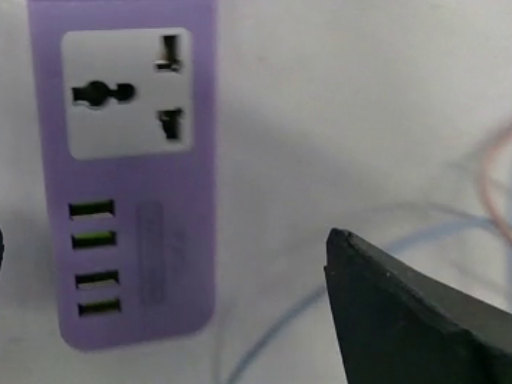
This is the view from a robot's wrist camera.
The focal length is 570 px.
approach-axis distance from fingertips to the purple power strip located at column 118, row 97: 30 mm
lateral gap from the gripper to the purple power strip located at column 118, row 97: 12 mm left
